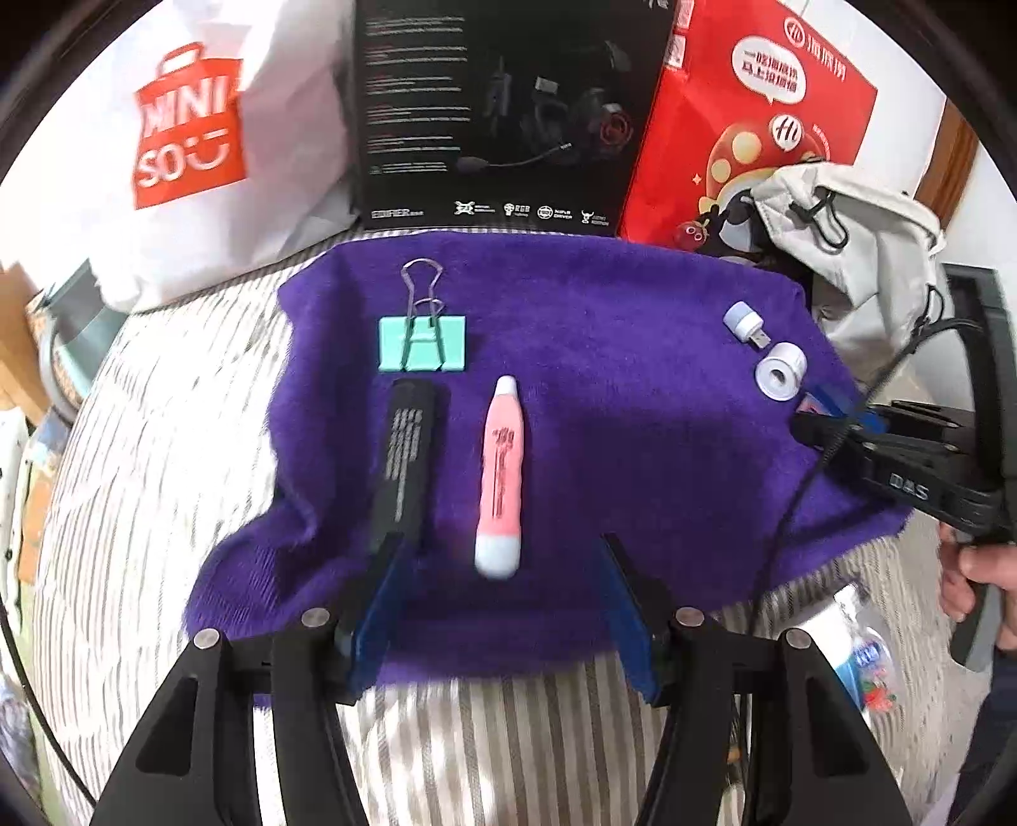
**Pushing the small USB light near <747, 324> in a straight line until it touches the pink pen near <501, 477>: which way does the small USB light near <747, 324> travel in the camera's view, right or left?**
left

**Picture a shutter sliding up over the image from the bottom. Which gets covered first: the pink pen near <501, 477> or the green binder clip near <422, 343>?**
the pink pen

**After swapping the black bar near <407, 458> with the white jar near <780, 379>, is the black bar near <407, 458> on the right or left side of the white jar near <780, 379>, as seen by the camera?**
right

**Approaching the white jar near <780, 379> to sweep it apart from the green binder clip near <422, 343>: come at it from the right or left, in camera terms?**
left

**Leave the leftmost of the two items and take the other. Which one gets taken, the pink pen near <501, 477> or the small USB light near <747, 324>?**
the small USB light

